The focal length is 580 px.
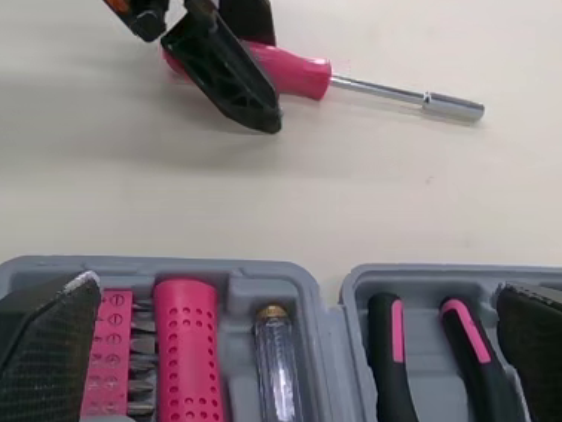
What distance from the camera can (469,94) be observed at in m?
0.337

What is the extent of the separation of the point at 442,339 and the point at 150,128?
0.521 ft

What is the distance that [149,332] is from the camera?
0.661 feet

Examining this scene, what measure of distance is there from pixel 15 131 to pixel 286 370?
162 mm

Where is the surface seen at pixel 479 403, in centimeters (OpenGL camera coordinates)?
(7.1, -6.9, -20.6)

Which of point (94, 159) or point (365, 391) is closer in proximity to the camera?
point (365, 391)

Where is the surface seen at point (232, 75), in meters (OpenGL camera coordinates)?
(-0.022, 0.060, -0.263)

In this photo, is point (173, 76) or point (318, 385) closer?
point (318, 385)

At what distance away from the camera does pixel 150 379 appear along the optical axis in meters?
0.192

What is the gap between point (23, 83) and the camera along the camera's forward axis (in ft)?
0.907

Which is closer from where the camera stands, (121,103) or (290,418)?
(290,418)

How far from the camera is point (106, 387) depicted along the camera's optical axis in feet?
0.594

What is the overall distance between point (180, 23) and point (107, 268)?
4.42 inches

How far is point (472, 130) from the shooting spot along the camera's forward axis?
1.040ft

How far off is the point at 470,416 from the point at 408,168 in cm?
12.5

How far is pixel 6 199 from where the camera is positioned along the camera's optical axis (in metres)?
0.234

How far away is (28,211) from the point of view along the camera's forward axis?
0.232 meters
